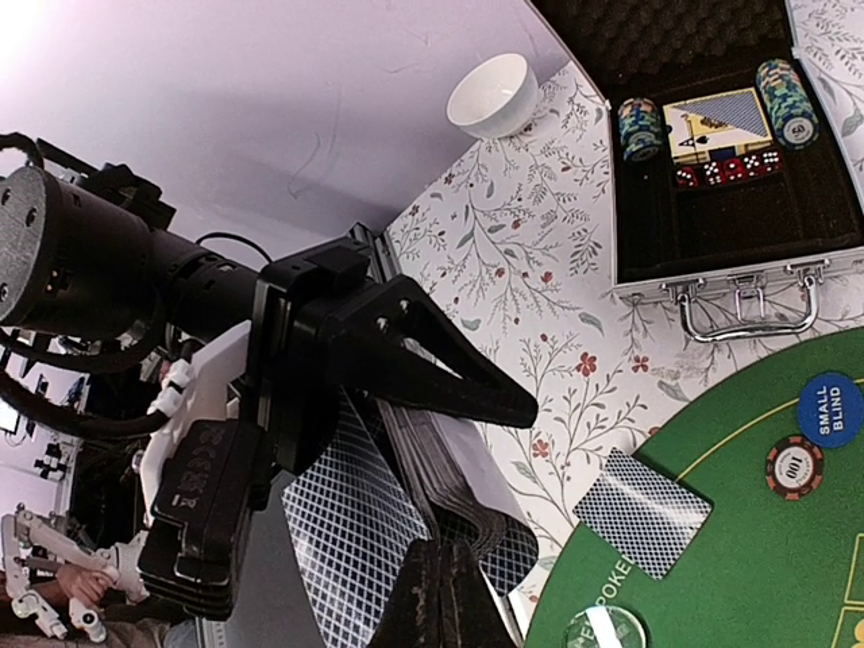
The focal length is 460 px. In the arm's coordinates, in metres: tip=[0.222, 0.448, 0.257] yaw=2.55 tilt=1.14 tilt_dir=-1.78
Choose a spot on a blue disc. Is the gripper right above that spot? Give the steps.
Blue disc: pixel (832, 398)
Going straight down, the gripper lands at: (540, 557)
Gap right in the image ≈ 0.127 m
Gap up in the image ≈ 0.062 m
Image right, in the arm's axes = (cos(yaw), sin(yaw)) = (cos(2.55), sin(2.55)) = (-0.830, 0.558)
Image up, in the arm's axes = (-sin(yaw), cos(yaw)) = (-0.558, -0.830)
Move = gap right × image right + gap up × image up = 0.127 × (-0.830, 0.558) + 0.062 × (-0.558, -0.830) = (-0.140, 0.019) m
New position = tip + move = (0.222, 0.448) + (-0.140, 0.019) = (0.082, 0.467) m
Distance to move = √((-0.140)² + 0.019²) = 0.141 m
Lined up (within 0.02 m)? 0.141 ≥ 0.02, so no
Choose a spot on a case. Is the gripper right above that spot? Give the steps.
Case: pixel (689, 243)
Going straight down, the gripper lands at: (540, 557)
Gap right in the image ≈ 0.068 m
Gap up in the image ≈ 0.209 m
Image right, in the arm's axes = (cos(yaw), sin(yaw)) = (cos(2.55), sin(2.55)) = (-0.830, 0.558)
Image up, in the arm's axes = (-sin(yaw), cos(yaw)) = (-0.558, -0.830)
Move = gap right × image right + gap up × image up = 0.068 × (-0.830, 0.558) + 0.209 × (-0.558, -0.830) = (-0.173, -0.136) m
New position = tip + move = (0.222, 0.448) + (-0.173, -0.136) = (0.049, 0.312) m
Distance to move = √((-0.173)² + (-0.136)²) = 0.220 m
Lined up (within 0.02 m)? 0.220 ≥ 0.02, so no
